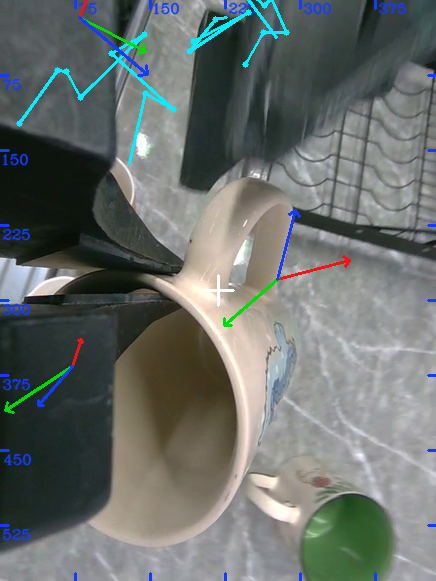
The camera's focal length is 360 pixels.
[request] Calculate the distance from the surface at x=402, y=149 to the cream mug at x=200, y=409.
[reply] ~51.9 cm
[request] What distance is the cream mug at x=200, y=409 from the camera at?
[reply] ~17.9 cm
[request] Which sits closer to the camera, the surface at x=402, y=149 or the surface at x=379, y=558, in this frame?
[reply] the surface at x=379, y=558
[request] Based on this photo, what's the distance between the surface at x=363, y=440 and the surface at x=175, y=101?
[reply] ~51.4 cm
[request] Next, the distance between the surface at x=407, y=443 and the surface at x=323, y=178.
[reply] ~38.1 cm
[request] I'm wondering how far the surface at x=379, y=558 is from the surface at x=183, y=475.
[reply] ~33.7 cm
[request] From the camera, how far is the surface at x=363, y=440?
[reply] ~47.1 cm
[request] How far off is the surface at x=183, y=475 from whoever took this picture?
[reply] ~14.2 cm
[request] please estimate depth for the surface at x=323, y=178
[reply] ~49.4 cm
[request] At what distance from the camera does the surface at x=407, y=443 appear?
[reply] ~48.2 cm
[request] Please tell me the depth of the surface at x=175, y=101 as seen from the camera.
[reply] ~46.8 cm
